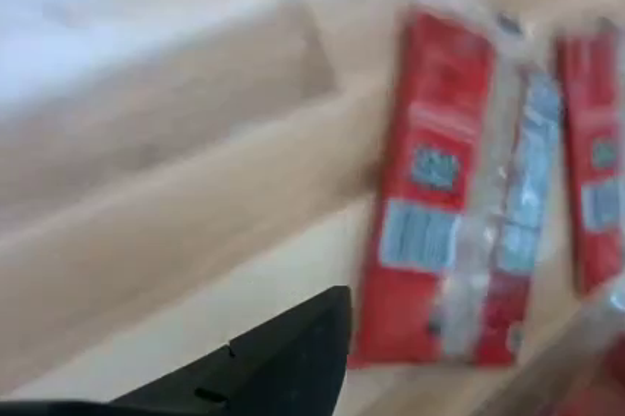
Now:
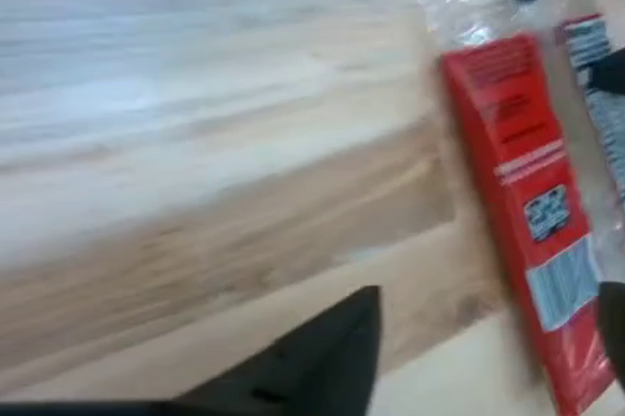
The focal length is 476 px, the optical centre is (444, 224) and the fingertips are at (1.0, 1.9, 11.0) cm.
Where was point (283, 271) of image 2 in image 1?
[168, 146]
